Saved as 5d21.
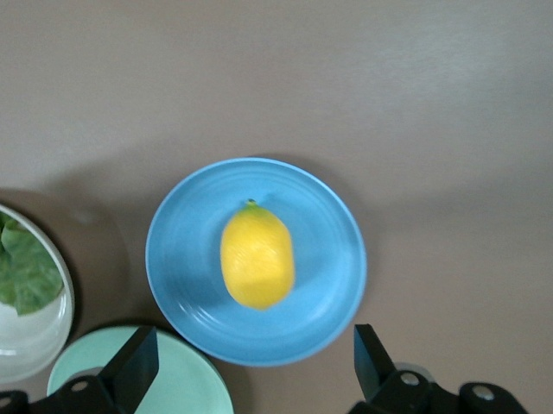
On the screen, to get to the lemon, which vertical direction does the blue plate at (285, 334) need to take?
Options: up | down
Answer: up
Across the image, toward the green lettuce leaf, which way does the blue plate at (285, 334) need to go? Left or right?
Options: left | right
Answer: left
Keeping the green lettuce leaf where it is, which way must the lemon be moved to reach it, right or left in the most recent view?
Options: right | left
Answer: left
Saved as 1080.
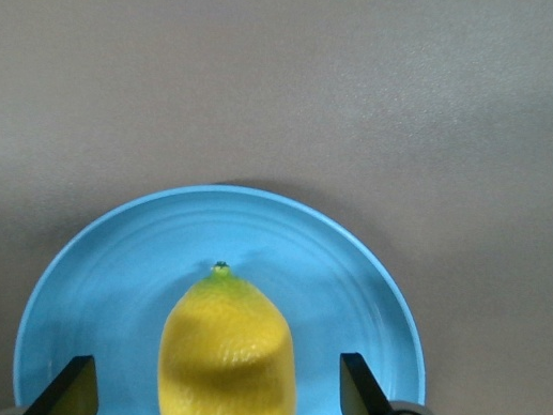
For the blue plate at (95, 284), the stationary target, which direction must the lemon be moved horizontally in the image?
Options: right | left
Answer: left
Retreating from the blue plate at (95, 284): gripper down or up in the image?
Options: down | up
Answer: down
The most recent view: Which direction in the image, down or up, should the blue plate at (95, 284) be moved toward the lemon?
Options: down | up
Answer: down
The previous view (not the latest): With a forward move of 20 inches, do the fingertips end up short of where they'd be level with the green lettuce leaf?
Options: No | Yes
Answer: No
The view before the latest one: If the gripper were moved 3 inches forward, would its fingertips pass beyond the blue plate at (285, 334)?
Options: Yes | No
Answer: No
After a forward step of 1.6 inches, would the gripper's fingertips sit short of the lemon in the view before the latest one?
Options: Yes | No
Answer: Yes
